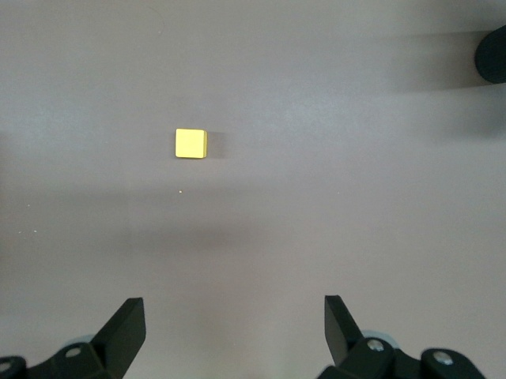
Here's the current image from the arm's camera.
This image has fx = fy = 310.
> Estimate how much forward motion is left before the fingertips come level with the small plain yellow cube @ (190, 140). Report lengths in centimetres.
The small plain yellow cube @ (190, 140) is 39.4 cm ahead.
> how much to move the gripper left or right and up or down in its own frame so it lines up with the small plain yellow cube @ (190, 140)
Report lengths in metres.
In the gripper's own frame, pointing the fingers straight at the small plain yellow cube @ (190, 140) calls for a shift of 0.099 m left and 0.105 m up.
